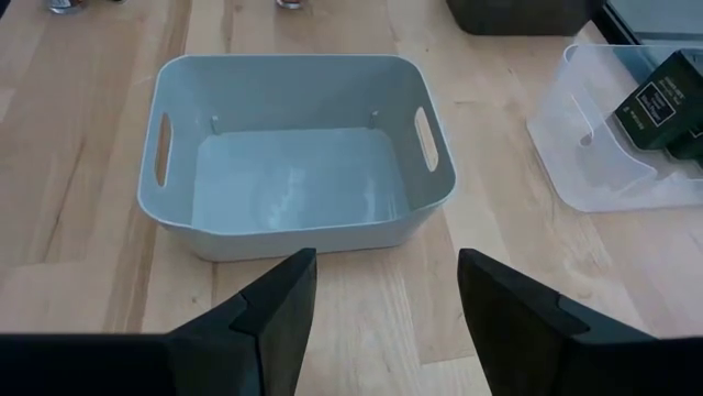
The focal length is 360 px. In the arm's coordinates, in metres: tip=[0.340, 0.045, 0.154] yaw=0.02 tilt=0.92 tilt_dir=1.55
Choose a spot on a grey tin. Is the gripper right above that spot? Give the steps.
Grey tin: at (292, 154)
Where the gripper would land: (355, 349)
Error right in the image ≈ -0.058 m
Error up in the image ≈ 0.162 m
Image right, in the arm's axes = (cos(yaw), sin(yaw)) = (cos(0.02), sin(0.02)) = (1.000, 0.020)
Image up, in the arm's axes = (-sin(yaw), cos(yaw)) = (-0.020, 1.000)
Move = error right × image right + error up × image up = -0.058 × (1.000, 0.020) + 0.162 × (-0.020, 1.000) = (-0.061, 0.161) m
Goal = tip + move = (0.340, 0.045) + (-0.061, 0.161) = (0.279, 0.206) m
Length of the move = √((-0.061)² + 0.161²) = 0.172 m
Lined up (within 0.02 m)? 0.172 ≥ 0.02, so no
